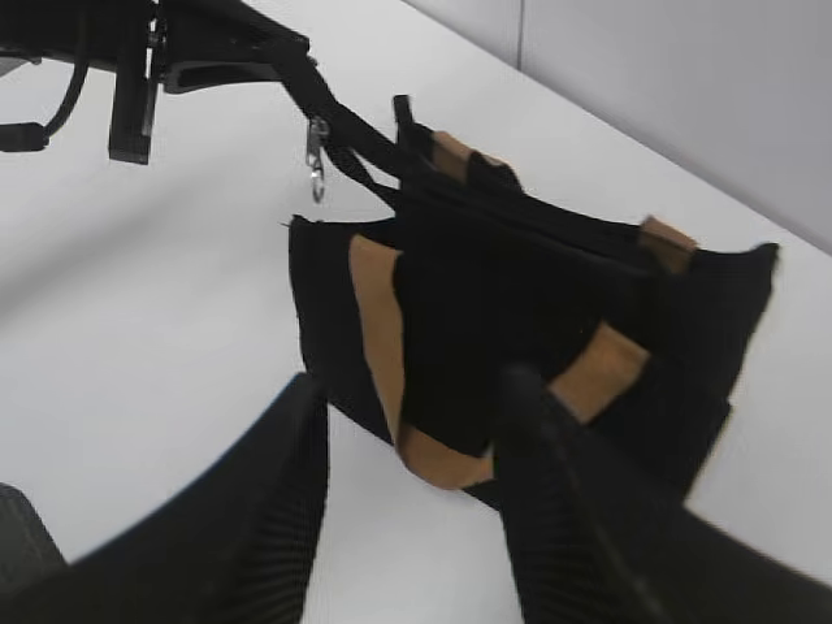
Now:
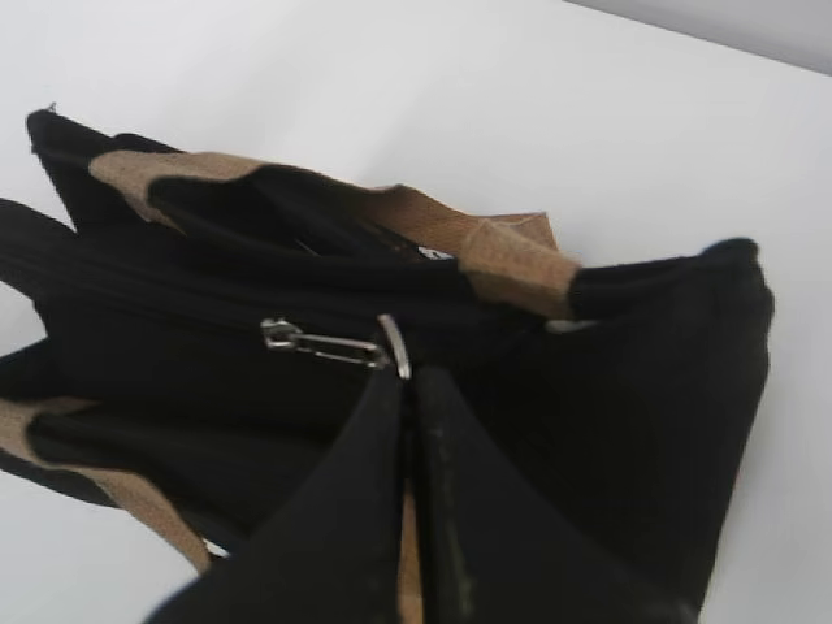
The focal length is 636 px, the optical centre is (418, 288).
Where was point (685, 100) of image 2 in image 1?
[713, 228]
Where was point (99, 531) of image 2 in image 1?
[240, 387]
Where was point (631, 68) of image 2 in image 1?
[683, 200]
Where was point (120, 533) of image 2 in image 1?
[257, 392]
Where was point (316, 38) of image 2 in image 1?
[473, 117]
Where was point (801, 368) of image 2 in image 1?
[753, 398]
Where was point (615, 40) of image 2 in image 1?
[676, 181]
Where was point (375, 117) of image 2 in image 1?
hidden
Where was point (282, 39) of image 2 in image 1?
[448, 110]
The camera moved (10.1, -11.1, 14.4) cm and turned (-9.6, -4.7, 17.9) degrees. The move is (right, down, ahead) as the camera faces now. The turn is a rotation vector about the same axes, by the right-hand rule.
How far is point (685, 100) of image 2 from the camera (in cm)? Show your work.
In image 1: (713, 228)
Lens distortion: small
Without the rotation = (713, 228) rotated by (9.6, 4.7, -17.9) degrees = (740, 9)
Parallax in y = 9 - 100 = -91 px
Pixels from centre = 9 - 288 = -279 px
Depth = (focal length * move down - pixels from centre * move ahead) / parallax = (636 * (-11.1) - (-279) * 14.4) / (-91) = (-7059.6 - (-4017.6)) / (-91) = -3042 / (-91) = 33.4 cm
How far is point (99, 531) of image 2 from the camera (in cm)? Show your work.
In image 1: (240, 387)
Lens distortion: small
Without the rotation = (240, 387) rotated by (9.6, 4.7, -17.9) degrees = (318, 321)
Parallax in x = 318 - 99 = 219 px
Pixels from centre = 318 - 418 = -100 px
Depth = (focal length * move right - pixels from centre * move ahead) / parallax = (636 * 10.1 - (-100) * 14.4) / 219 = (6423.6 - (-1440)) / 219 = 7863.6 / 219 = 35.9 cm
